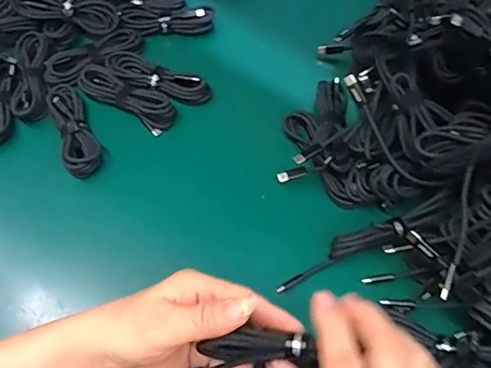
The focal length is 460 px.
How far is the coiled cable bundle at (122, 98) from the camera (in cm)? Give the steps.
Edges: (82, 70), (174, 123)
Actual span: about 10.9 cm
Apparent span = sqrt((174 - 82)^2 + (123 - 70)^2) = 106 px
Depth = focal length * actual span / apparent span = 460 * 10.9 / 106 = 47.3 cm
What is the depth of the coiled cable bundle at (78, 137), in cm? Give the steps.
Edges: (59, 85), (89, 176)
Actual span: about 9.5 cm
Apparent span = sqrt((89 - 59)^2 + (176 - 85)^2) = 96 px
Depth = focal length * actual span / apparent span = 460 * 9.5 / 96 = 45.5 cm
